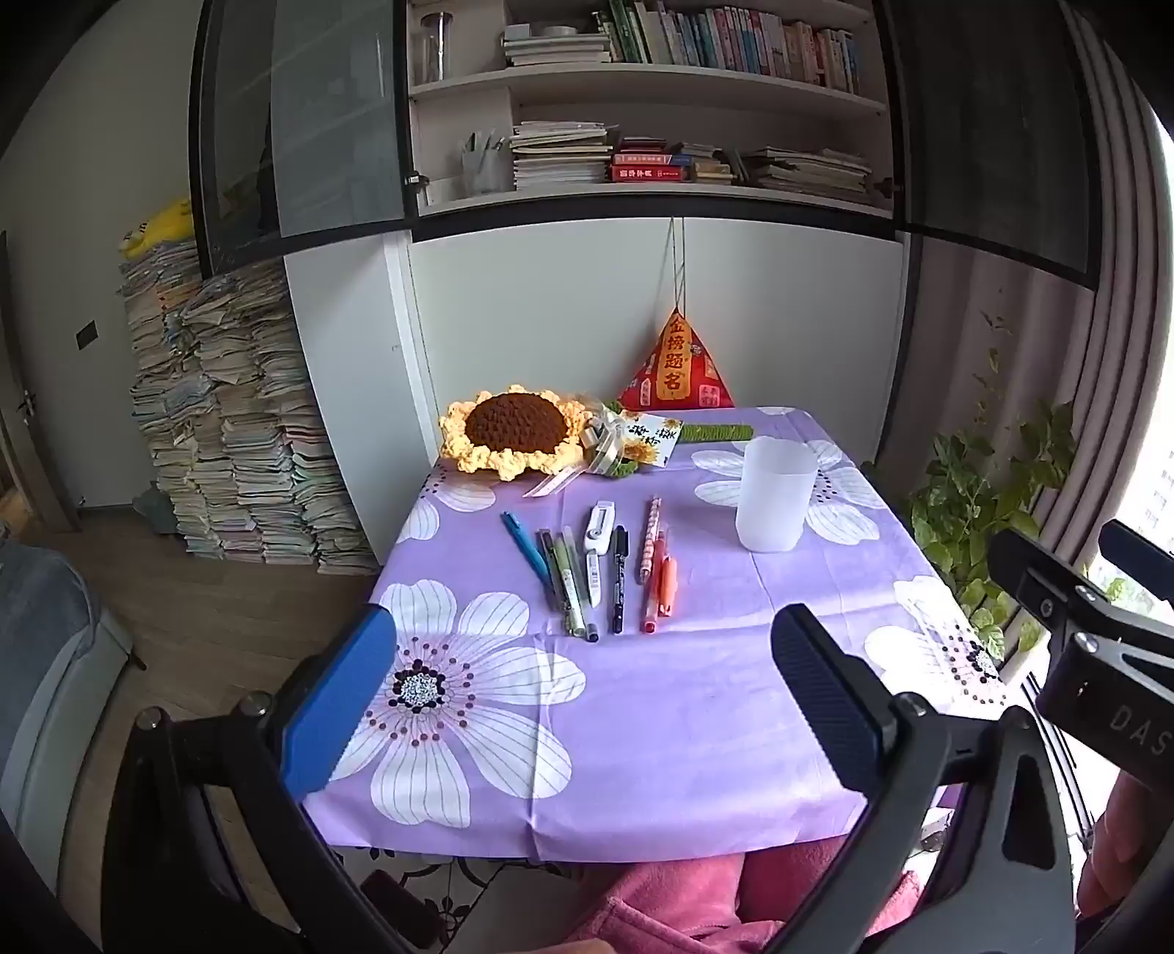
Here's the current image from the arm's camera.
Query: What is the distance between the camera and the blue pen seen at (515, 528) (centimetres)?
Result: Looks like 47.6 centimetres.
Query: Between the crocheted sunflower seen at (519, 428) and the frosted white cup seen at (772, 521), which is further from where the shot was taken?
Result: The crocheted sunflower.
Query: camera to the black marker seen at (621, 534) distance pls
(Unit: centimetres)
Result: It's roughly 45.9 centimetres from the lens.
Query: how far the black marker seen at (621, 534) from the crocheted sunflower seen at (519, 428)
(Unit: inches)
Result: About 7.3 inches.
